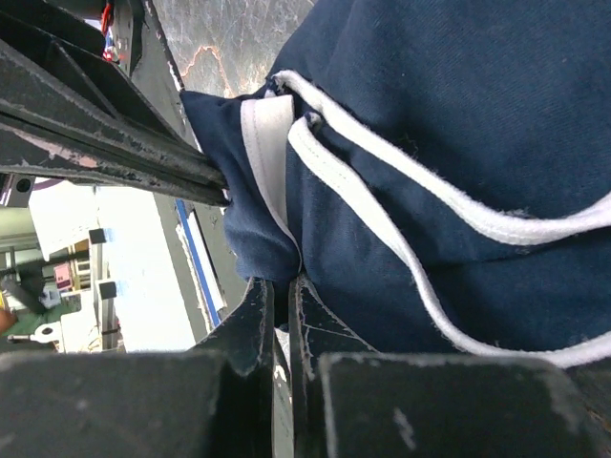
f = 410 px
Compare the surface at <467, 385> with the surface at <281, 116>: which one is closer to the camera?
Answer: surface at <467, 385>
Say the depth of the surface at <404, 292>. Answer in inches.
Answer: 4.4
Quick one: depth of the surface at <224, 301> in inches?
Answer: 9.5
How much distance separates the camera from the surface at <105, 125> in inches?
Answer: 4.5
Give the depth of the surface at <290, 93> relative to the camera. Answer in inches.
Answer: 5.2
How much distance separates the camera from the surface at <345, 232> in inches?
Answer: 4.8
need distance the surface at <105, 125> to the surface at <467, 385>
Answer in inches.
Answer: 4.5
